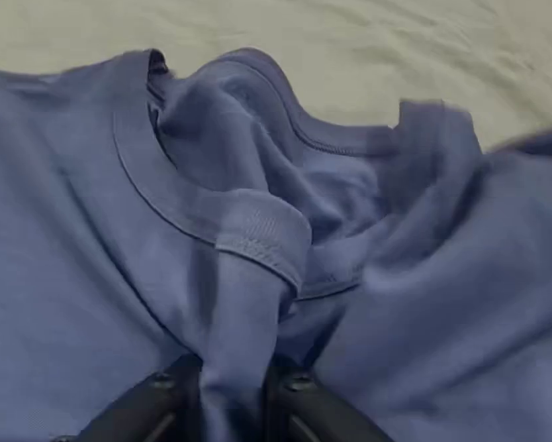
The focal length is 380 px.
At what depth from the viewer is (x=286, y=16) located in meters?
0.23

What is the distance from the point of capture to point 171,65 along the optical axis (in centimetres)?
19.2

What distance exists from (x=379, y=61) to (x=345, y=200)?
0.309 ft

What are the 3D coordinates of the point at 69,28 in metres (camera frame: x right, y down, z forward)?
(-0.147, -0.138, 0.219)

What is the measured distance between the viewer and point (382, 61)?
0.664 ft

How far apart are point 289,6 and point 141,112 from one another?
0.14 metres

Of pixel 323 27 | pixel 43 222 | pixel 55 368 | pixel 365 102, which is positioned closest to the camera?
pixel 55 368

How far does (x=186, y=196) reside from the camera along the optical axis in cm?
15.4

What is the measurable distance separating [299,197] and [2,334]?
0.15 metres

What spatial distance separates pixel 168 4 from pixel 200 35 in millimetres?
61

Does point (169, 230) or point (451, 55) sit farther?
point (451, 55)

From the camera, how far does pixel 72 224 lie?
0.16 metres

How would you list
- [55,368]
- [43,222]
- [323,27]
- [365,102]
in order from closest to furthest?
[55,368] < [43,222] < [365,102] < [323,27]

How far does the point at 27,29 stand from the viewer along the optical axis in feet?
0.73

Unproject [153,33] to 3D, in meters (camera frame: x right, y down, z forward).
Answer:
(-0.077, -0.120, 0.211)

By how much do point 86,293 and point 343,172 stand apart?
0.423 ft

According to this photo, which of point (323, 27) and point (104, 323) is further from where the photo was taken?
point (323, 27)

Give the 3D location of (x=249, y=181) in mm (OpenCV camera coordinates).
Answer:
(-11, -17, 156)

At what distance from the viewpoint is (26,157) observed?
167 millimetres

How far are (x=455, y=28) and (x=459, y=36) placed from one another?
1.3 cm

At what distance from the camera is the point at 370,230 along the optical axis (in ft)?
0.53

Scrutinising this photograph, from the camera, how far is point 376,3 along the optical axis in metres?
0.25

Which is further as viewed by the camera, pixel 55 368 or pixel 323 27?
pixel 323 27
